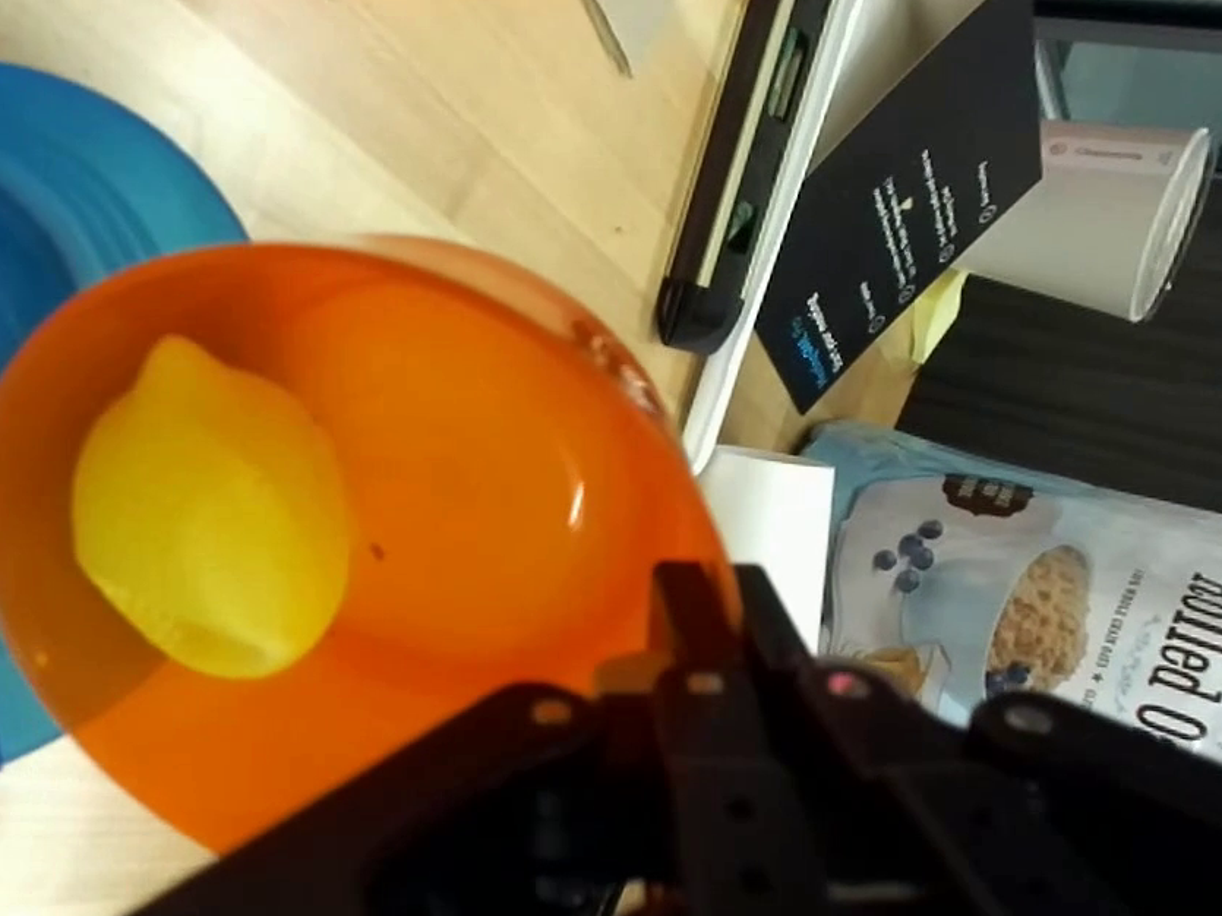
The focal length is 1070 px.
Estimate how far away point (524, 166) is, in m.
0.327
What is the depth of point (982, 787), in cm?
10.0
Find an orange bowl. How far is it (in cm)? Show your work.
Location: (469, 385)
Edge pixels: (5, 636), (630, 360)
Span in the image = sqrt((630 - 5)**2 + (636 - 360)**2) = 683 px
True span ~ 11.2 cm
Distance from the camera = focal length * true span / span in the image = 1070 * 11.2 / 683 = 17.5 cm
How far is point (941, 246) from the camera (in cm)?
55.8
